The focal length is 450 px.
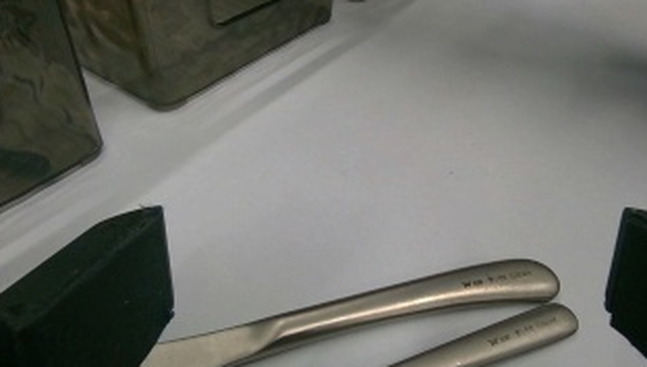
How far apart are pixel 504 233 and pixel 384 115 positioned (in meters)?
0.090

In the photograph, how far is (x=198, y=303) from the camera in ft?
0.508

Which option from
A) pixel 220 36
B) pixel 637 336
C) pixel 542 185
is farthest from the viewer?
pixel 220 36

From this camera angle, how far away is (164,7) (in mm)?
199

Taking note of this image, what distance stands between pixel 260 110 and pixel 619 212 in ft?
0.596

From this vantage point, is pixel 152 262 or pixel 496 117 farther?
pixel 496 117

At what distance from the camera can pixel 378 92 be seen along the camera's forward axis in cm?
25.6

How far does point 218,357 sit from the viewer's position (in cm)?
14.0

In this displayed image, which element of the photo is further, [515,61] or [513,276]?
[515,61]

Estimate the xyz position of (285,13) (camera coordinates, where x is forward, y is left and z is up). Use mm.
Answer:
(267, 22, 100)

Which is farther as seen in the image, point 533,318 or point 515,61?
point 515,61

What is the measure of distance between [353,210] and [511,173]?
0.085 metres

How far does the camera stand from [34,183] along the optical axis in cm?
18.2

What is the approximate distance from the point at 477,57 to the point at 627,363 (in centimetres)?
20.9

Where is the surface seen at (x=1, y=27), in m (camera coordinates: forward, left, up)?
(0.148, 0.102, 0.049)

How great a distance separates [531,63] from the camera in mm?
297

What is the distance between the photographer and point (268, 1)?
255 mm

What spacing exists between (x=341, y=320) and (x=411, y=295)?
0.027 metres

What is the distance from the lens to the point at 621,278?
80mm

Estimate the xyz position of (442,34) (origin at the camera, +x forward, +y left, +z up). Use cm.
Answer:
(31.6, -8.5, 10.6)

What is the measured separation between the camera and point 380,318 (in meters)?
0.153

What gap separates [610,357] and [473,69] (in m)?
0.190

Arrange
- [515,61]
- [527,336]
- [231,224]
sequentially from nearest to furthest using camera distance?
[527,336]
[231,224]
[515,61]
